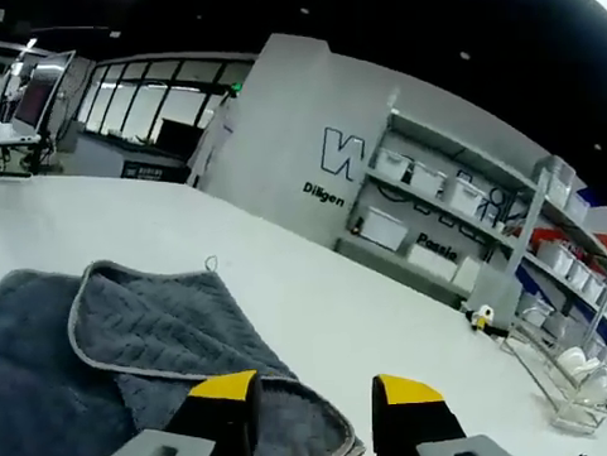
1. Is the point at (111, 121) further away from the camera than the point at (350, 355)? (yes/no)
yes
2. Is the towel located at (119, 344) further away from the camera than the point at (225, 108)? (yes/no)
no
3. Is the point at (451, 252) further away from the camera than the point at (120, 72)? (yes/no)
no
